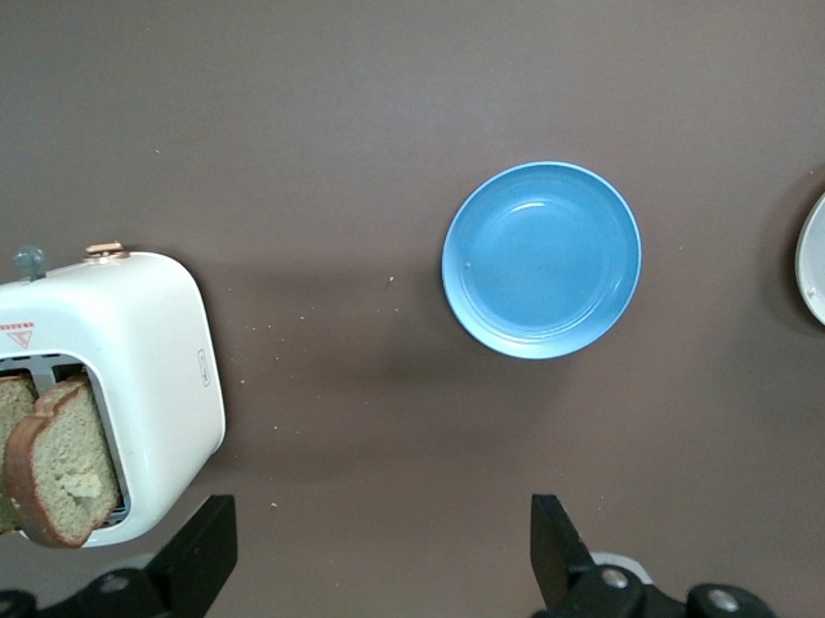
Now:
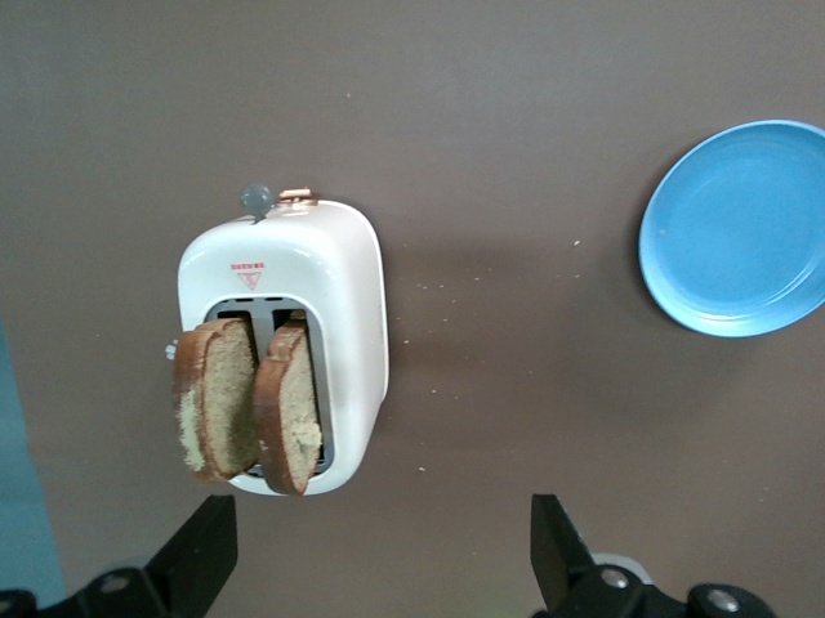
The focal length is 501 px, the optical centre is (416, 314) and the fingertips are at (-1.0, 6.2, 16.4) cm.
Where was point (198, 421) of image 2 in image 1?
out of view
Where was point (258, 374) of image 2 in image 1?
[14, 431]
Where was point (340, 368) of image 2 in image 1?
[125, 418]
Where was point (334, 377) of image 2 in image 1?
[119, 427]
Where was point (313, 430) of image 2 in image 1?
[91, 481]
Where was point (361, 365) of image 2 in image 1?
[152, 412]
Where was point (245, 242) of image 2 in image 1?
[11, 303]
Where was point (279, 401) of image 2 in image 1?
[31, 457]
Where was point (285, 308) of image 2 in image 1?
[65, 363]
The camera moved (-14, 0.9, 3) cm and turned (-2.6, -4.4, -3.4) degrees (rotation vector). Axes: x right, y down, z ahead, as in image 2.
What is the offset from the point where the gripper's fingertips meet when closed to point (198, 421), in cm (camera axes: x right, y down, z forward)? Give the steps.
In image 1: out of view, so can't triangulate
Depth by eye: about 29.3 cm
Right of the camera = (x - centre x) * depth / focal length = (198 - 416) * 29.3 / 501 = -12.7 cm
Down from the camera = (y - centre y) * depth / focal length = (421 - 314) * 29.3 / 501 = 6.3 cm
From the fingertips = (right, down, depth) - fingertips = (-12.7, 6.3, 29.3) - (-1.0, 6.2, 16.4) = (-11.7, 0.1, 12.9) cm
Would closing now pinch that exact spot? no
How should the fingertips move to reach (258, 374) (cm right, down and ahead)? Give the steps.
In image 1: (14, 431)
Lens distortion: small
With the camera's turn undone = (14, 431) rotated by (2.6, 4.4, 3.4) degrees = (72, 380)
Shift in x = 72 - 258 = -186 px
Pixels from centre = 72 - 416 = -344 px
Depth = (focal length * move right - pixels from centre * move ahead) / shift = (501 * (-14) - (-344) * 3) / (-186) = (-7014 - (-1032)) / (-186) = -5982 / (-186) = 32.2 cm
Right of the camera = (x - centre x) * depth / focal length = (258 - 416) * 32.2 / 501 = -10.2 cm
Down from the camera = (y - centre y) * depth / focal length = (374 - 314) * 32.2 / 501 = 3.9 cm
From the fingertips = (right, down, depth) - fingertips = (-10.2, 3.9, 32.2) - (-1.0, 6.2, 16.4) = (-9.2, -2.3, 15.8) cm
Would closing now pinch that exact spot? no
